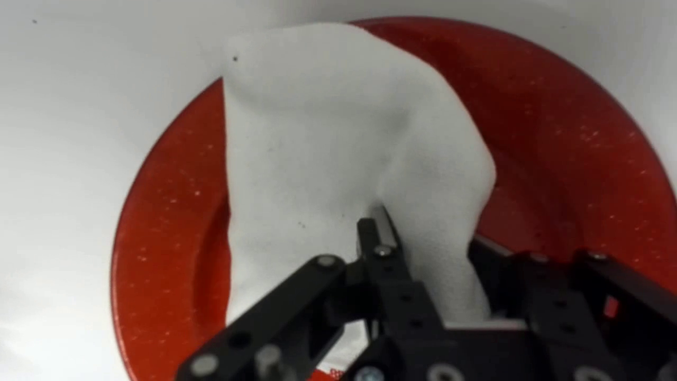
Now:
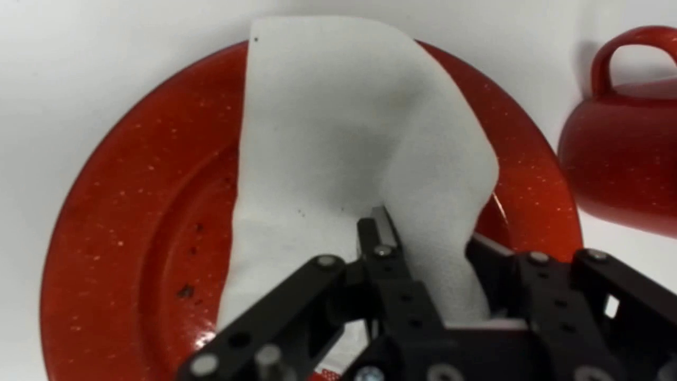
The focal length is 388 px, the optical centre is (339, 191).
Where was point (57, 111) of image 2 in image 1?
[170, 44]
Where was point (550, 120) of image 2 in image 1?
out of view
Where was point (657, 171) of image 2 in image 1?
out of view
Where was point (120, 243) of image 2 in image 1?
[198, 192]
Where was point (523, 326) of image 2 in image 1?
on the gripper
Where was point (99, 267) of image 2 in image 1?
[174, 209]
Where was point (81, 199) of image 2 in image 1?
[173, 143]
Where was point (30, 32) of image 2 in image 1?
out of view
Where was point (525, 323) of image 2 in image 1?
on the gripper
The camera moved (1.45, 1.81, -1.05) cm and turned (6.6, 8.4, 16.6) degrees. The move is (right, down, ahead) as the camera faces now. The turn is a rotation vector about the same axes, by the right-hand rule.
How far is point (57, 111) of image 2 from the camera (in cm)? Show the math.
In image 1: (170, 44)
Lens distortion: small
With the camera's turn undone = (170, 44) rotated by (-6.6, -8.4, -16.6) degrees = (73, 147)
Shift in y = 147 − 111 = 36 px
Pixels from centre = 147 − 191 = -44 px
Depth = (focal length × move down − pixels from centre × move ahead) / shift = (388 × 1.81 − (-44) × (-1.05)) / 36 = (702.28 − 46.2) / 36 = 656.08 / 36 = 18.2 cm
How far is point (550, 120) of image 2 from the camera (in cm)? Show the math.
In image 1: out of view, so can't triangulate
Estimated depth ≈ 22.9 cm
